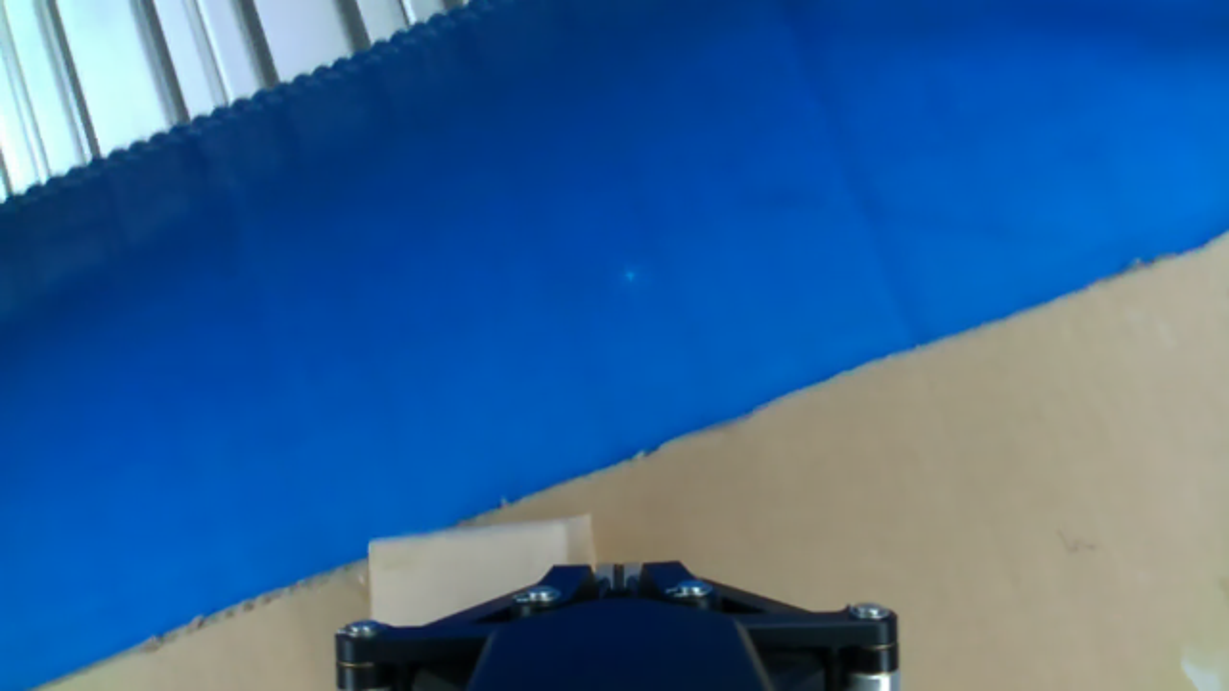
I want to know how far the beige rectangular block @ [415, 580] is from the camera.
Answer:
Roughly 25.3 cm.
